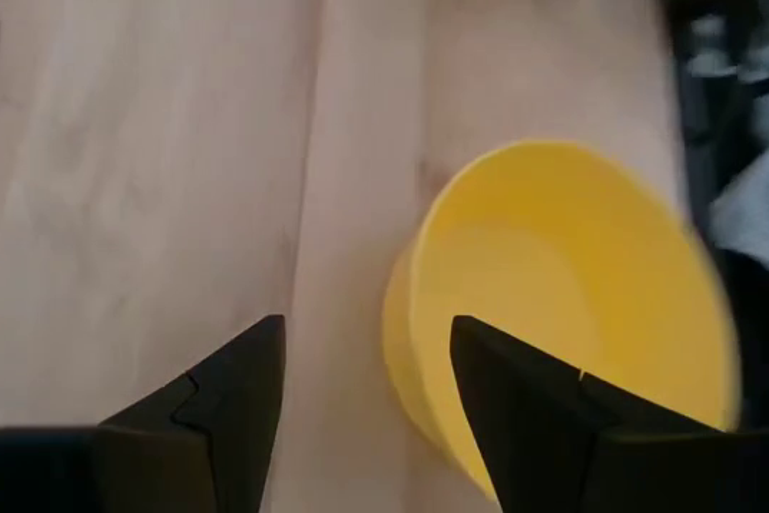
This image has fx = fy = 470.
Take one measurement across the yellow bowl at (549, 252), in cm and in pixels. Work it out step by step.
Physical span: about 12.7 cm
Edges: (384, 355), (706, 262)
Span in the image = sqrt((706 - 384)^2 + (355 - 262)^2) = 335 px
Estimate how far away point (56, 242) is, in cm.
14.8
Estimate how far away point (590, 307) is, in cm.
20.0
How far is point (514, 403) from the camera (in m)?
0.08
